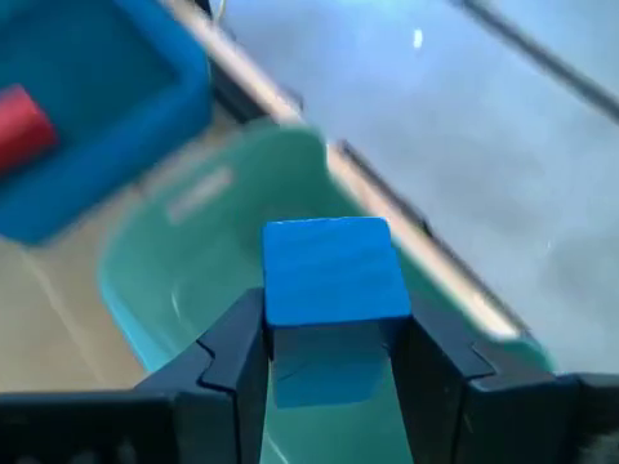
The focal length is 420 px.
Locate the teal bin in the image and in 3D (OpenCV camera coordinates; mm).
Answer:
(187,270), at (-82, 25, 275)

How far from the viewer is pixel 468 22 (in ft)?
5.340

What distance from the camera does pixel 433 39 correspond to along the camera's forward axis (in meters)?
1.584

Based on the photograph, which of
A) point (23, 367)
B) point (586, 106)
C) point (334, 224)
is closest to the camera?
point (334, 224)

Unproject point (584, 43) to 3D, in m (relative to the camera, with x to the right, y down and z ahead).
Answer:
(1.018, -0.701, 1.606)

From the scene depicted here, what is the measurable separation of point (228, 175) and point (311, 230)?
0.533 ft

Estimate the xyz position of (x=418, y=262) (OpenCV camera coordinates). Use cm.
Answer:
(6.4, 1.8, 25.1)

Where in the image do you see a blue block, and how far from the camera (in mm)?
[332, 268], 90 mm

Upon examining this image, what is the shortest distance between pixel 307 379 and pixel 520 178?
1439mm

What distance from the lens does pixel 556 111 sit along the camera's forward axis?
147.7cm

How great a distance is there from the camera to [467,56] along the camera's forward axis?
1.558 meters

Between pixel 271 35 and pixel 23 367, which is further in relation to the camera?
pixel 271 35

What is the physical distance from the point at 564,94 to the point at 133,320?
171.5 cm

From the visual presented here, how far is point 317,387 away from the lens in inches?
4.44

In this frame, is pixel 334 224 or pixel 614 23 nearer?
pixel 334 224

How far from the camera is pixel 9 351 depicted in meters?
0.256

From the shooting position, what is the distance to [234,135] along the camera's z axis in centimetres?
33.1

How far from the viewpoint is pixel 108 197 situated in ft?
0.991

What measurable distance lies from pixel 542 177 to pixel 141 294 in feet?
4.682
